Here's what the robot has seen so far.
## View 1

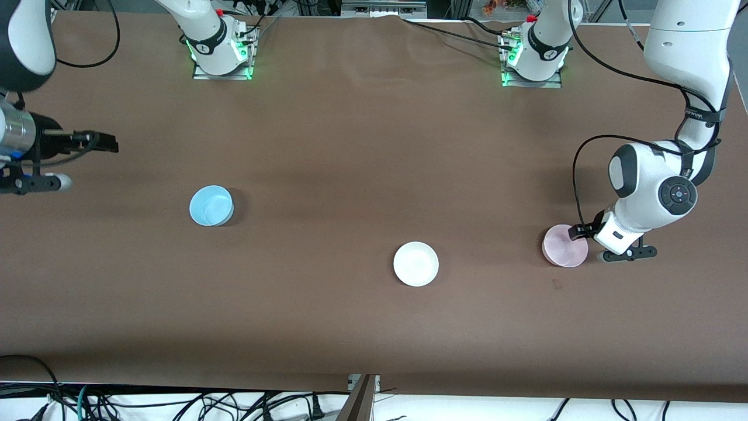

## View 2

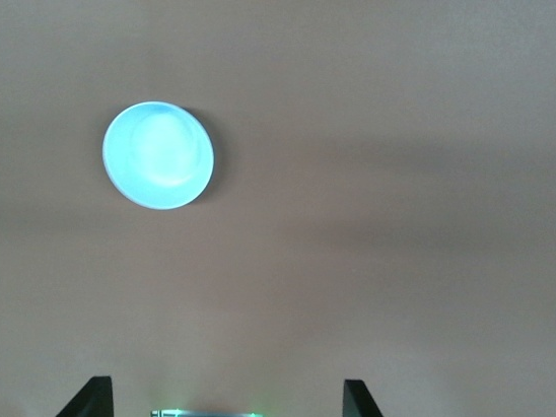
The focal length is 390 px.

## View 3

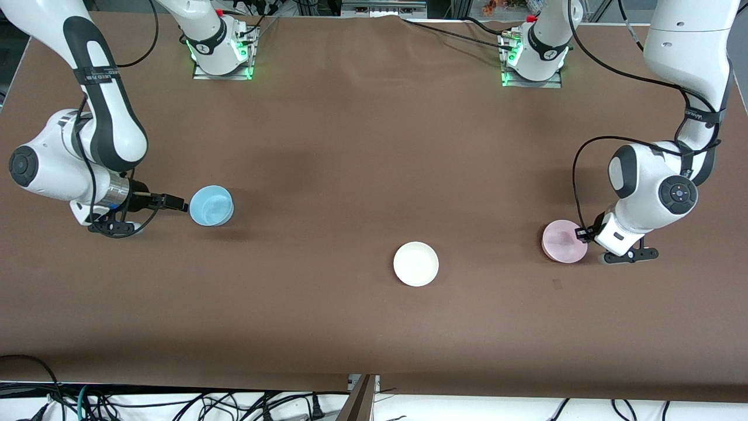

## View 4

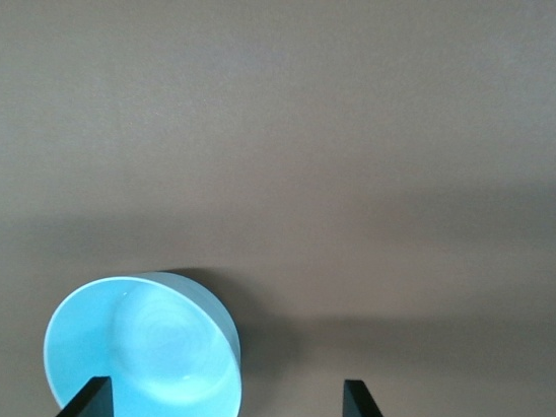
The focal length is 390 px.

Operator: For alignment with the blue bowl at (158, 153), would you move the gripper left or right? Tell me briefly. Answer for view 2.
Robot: Confirmed: left.
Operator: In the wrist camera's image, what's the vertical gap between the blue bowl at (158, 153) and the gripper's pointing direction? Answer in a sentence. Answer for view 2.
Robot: Moving 13.4 centimeters up aligns it.
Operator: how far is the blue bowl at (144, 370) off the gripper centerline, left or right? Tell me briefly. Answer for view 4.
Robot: For the blue bowl at (144, 370): 6.7 centimeters to the left.
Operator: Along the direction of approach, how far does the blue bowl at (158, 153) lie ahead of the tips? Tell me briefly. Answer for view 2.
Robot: 33.2 centimeters forward.
